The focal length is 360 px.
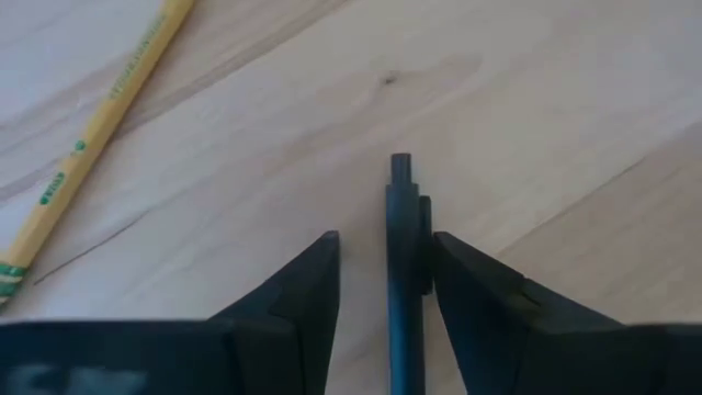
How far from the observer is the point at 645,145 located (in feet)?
0.356

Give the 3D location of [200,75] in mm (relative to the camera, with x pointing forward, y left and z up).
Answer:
(106, 45, 37)

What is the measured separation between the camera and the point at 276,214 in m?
0.102

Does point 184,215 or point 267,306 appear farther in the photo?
point 184,215

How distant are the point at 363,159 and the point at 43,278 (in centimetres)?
9.7

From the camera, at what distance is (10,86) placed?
103 millimetres

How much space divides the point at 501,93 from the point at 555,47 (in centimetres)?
2.4

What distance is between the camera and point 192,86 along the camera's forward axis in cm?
10.5

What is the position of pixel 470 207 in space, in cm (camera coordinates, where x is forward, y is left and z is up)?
(10.5, -3.6, -0.3)

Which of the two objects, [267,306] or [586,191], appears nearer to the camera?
[267,306]

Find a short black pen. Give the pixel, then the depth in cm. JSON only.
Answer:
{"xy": [405, 258], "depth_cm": 10.0}

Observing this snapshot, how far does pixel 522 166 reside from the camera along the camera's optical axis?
0.107 metres

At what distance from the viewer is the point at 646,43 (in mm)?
112

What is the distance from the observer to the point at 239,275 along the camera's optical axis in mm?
100

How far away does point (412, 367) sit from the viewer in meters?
0.098

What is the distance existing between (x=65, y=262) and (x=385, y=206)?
9.3 cm

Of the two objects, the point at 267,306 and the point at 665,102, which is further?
the point at 665,102

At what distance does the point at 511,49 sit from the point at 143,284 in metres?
0.131
